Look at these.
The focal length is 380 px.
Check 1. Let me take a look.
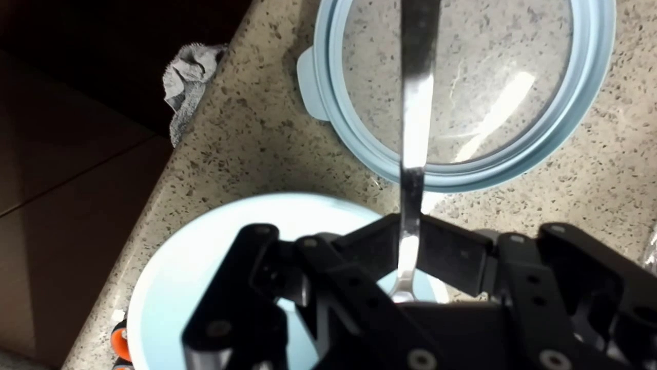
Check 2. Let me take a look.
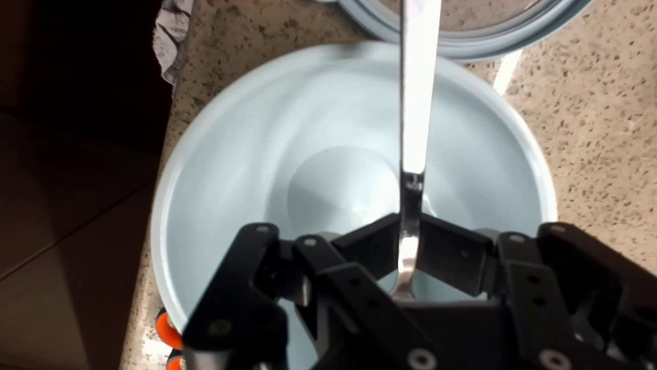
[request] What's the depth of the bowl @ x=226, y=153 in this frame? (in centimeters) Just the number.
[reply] 17.4
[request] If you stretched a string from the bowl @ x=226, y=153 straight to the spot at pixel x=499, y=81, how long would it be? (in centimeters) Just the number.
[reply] 17.4
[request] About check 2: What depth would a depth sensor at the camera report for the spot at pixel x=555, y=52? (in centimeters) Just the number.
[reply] 23.4
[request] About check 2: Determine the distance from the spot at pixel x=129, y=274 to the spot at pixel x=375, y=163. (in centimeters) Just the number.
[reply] 41.0
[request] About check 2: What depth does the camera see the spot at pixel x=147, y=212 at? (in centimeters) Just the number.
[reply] 67.7
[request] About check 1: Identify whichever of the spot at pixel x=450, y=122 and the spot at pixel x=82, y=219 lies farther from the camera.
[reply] spot at pixel x=82, y=219
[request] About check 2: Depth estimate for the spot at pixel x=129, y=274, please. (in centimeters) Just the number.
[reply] 49.0
